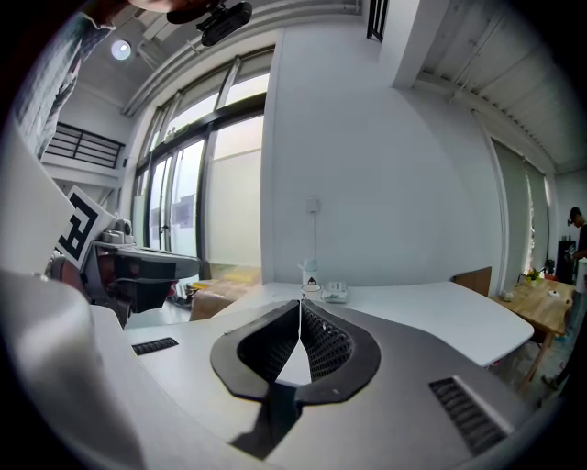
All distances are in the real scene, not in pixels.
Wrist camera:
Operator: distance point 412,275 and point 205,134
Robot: 2.57 m
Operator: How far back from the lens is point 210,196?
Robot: 1.44 m
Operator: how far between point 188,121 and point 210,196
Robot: 1.42 m
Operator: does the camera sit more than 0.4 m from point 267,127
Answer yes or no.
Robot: Yes
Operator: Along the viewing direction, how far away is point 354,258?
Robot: 0.82 m
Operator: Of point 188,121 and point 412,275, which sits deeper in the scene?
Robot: Point 188,121
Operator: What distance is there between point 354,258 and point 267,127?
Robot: 1.16 m
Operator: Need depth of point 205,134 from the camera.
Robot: 1.37 m
